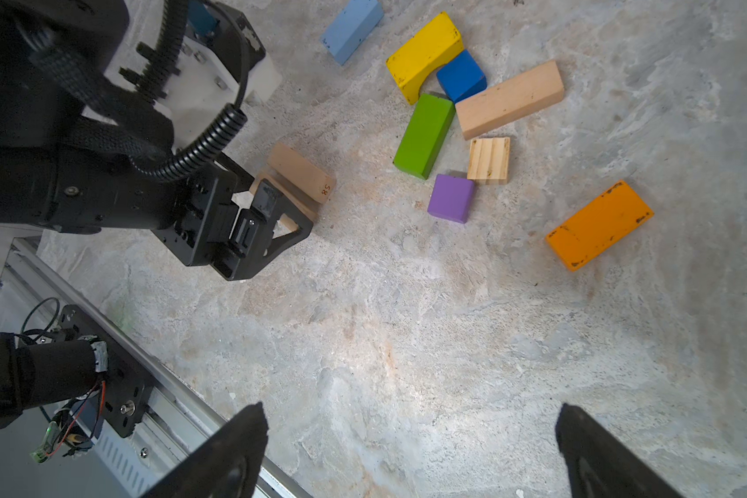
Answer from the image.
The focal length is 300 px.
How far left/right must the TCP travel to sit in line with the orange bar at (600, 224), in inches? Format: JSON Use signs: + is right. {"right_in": 5.0}
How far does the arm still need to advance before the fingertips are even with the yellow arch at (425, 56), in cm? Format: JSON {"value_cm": 21.4}
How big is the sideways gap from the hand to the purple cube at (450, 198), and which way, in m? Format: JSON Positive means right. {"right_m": 0.035}
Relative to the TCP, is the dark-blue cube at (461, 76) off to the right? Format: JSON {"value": true}
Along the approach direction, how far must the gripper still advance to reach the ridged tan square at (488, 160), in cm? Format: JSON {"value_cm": 16.8}
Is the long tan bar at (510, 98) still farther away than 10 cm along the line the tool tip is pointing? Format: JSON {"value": true}
